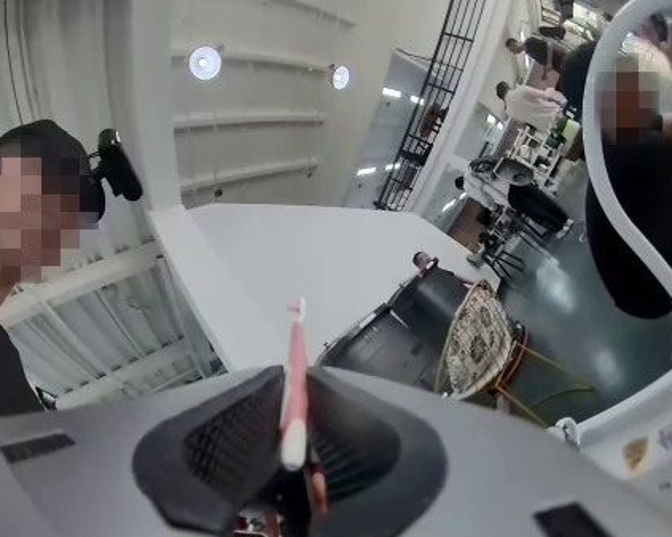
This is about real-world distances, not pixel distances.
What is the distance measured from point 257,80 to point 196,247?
5.21 meters

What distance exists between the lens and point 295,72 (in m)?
4.75

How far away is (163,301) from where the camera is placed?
2124mm

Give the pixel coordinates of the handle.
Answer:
[290, 395]

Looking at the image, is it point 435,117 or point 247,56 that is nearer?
point 247,56

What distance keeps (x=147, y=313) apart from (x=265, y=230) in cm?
160.7

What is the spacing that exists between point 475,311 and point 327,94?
281.73 inches

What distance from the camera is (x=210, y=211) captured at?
277.4 cm

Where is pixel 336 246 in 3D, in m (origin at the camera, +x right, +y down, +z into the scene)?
(0.011, -0.264, 2.862)

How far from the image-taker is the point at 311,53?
14.758ft

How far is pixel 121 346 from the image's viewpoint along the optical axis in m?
2.00

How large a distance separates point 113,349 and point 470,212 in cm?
846.4

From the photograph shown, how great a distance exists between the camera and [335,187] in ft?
24.39

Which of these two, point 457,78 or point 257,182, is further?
point 257,182

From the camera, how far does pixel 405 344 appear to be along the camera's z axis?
4.246 ft

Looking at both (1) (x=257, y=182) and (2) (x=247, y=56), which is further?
(1) (x=257, y=182)

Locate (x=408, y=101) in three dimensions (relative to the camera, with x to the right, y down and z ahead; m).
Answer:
(2.239, -4.800, 6.103)

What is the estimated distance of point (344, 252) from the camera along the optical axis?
2.79 metres
